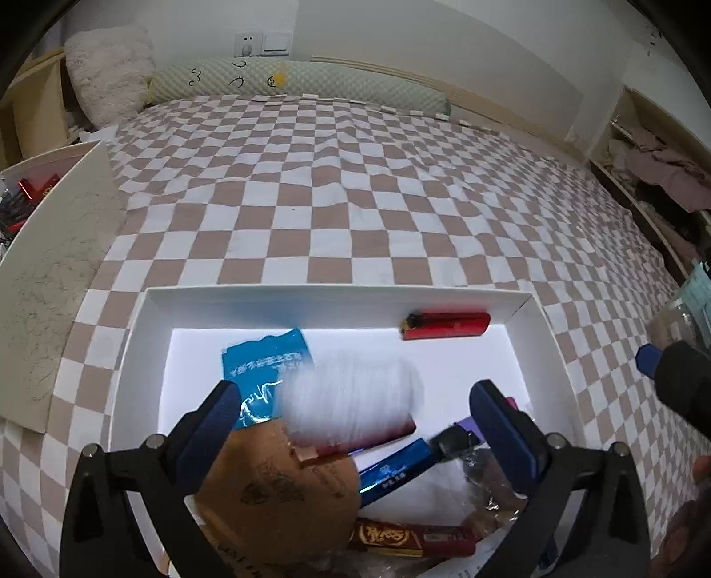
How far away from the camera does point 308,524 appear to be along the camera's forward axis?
107 mm

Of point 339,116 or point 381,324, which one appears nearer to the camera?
point 381,324

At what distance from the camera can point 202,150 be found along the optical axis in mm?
340

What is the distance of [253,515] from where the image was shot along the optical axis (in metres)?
0.103

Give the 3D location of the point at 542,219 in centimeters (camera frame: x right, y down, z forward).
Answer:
(35.1, -15.7, 39.7)

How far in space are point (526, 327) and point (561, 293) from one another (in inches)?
6.04

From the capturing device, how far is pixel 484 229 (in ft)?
1.059

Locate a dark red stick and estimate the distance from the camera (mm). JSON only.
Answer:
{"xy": [382, 434], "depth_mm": 149}

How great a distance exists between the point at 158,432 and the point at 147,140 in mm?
507

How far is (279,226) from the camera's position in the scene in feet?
0.851

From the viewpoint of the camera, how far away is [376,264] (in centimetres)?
25.3

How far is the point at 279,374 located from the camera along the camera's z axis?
0.167 metres

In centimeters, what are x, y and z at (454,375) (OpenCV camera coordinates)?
(8.2, 5.7, 20.4)

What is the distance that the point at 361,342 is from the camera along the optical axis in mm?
208

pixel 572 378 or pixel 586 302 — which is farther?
pixel 586 302

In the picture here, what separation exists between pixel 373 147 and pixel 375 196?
162mm

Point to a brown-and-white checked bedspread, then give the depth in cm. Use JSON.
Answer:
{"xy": [355, 200], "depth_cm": 30.0}

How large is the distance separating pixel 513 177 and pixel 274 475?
0.656 metres

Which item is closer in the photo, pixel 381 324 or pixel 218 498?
pixel 218 498

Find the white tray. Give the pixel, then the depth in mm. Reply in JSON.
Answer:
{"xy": [311, 299], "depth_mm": 182}
